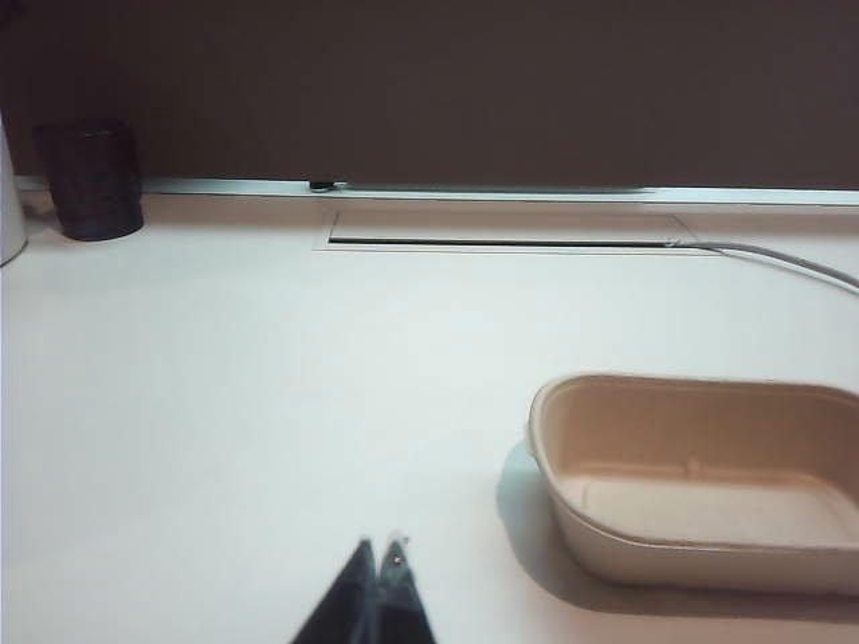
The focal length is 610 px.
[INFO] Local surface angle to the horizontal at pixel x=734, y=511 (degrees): 0 deg
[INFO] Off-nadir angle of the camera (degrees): 60 deg
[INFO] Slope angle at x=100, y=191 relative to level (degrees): 86 deg
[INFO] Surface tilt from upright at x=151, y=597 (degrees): 90 deg
